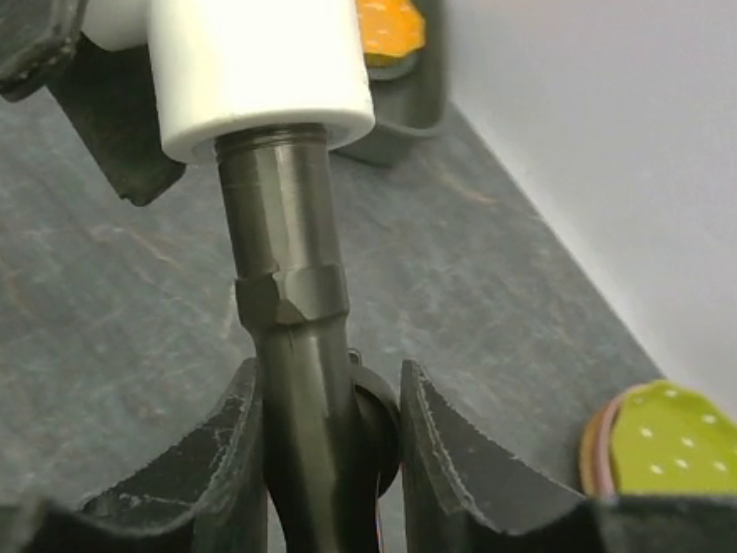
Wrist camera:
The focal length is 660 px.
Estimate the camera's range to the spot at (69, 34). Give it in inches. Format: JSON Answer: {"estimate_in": 3.5}
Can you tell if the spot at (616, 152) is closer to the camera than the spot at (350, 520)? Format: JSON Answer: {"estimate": false}
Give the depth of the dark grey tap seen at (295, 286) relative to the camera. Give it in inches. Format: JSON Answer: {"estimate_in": 4.6}
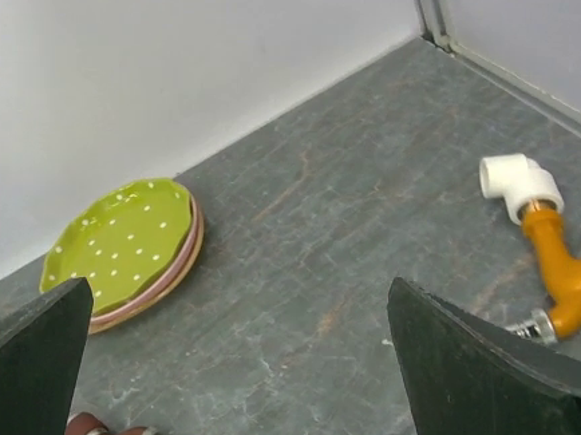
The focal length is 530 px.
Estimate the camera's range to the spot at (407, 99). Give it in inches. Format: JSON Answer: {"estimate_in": 23.9}
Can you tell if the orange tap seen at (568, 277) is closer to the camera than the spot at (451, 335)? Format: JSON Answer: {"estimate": false}
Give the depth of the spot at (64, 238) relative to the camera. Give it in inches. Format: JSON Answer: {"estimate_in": 24.0}
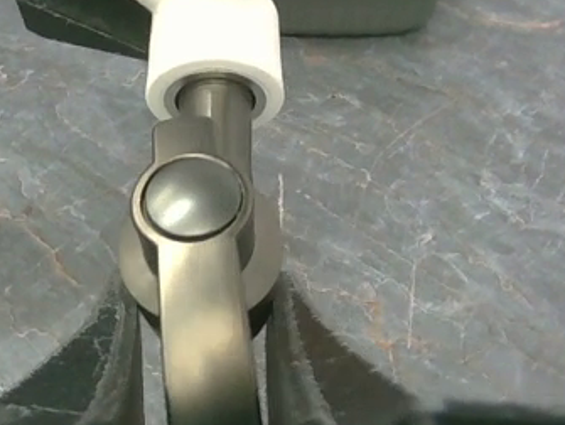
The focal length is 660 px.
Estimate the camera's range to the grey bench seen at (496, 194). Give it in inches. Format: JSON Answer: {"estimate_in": 17.0}
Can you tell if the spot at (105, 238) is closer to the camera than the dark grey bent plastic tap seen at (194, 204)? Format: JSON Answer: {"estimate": false}
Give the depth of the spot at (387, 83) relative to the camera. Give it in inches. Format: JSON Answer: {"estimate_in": 19.9}
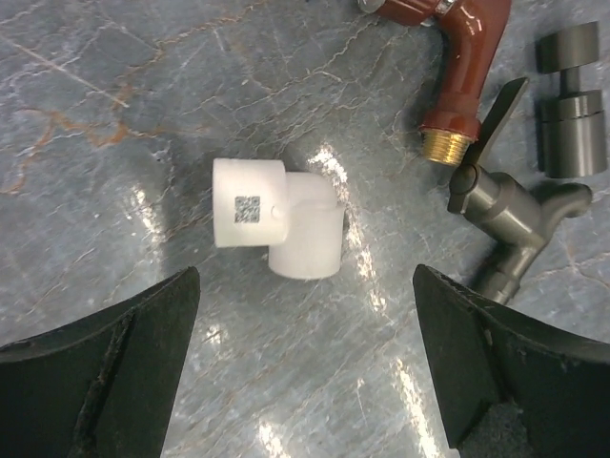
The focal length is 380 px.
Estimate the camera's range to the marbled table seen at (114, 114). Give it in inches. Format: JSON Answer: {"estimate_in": 6.3}
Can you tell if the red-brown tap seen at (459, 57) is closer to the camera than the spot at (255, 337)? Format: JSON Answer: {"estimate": true}
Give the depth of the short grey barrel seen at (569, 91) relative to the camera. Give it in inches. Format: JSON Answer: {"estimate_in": 7.2}
